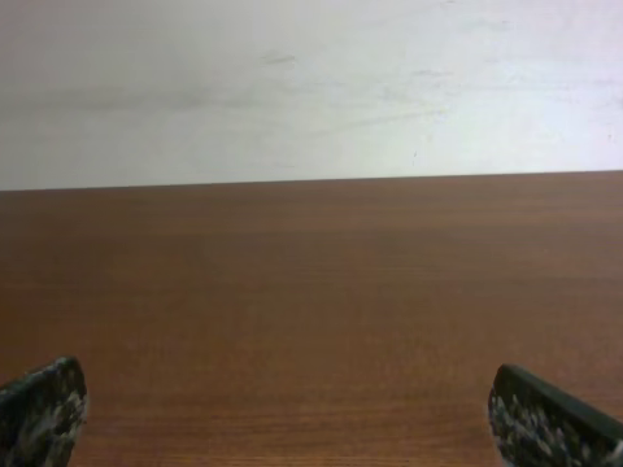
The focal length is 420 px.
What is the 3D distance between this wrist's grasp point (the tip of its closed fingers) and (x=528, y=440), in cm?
4.9

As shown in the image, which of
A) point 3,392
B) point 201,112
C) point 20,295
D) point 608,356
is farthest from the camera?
point 201,112

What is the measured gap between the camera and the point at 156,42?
1.741 ft

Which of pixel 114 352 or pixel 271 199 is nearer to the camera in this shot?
pixel 114 352

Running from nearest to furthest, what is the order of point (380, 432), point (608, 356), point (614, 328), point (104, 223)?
point (380, 432)
point (608, 356)
point (614, 328)
point (104, 223)

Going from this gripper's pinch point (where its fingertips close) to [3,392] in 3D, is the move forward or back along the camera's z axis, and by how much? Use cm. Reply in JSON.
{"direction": "back", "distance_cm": 2.4}

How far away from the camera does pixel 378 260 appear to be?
1.443 feet

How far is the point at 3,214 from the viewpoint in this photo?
56.4cm

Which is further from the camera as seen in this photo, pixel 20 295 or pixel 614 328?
pixel 20 295

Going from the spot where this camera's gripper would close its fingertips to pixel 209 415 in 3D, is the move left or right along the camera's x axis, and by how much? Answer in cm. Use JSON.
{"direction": "left", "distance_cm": 6.5}

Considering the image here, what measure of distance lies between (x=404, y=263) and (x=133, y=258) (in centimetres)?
29.2

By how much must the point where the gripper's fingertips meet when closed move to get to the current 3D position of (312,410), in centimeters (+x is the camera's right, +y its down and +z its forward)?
(0.5, 8.6, 19.1)

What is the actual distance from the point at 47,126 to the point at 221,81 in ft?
0.86

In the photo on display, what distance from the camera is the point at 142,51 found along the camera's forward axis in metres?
0.54

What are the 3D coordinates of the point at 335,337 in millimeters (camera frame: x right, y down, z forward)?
(19, 85, 346)

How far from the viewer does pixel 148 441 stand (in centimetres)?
26.7

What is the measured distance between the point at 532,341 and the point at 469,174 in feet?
1.11

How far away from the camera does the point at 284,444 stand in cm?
26.4

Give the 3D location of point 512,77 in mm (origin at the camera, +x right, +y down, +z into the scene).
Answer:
(260, -203, 554)

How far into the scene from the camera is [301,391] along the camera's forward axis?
0.984 ft

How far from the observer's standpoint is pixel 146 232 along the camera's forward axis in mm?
508

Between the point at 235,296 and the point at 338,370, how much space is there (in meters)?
0.13

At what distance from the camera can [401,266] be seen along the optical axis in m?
0.43

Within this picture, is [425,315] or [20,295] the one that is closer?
[425,315]

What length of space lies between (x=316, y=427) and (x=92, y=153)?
0.52 meters

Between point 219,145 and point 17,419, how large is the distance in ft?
1.84

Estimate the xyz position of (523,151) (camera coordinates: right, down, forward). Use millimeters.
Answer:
(299, -116, 605)
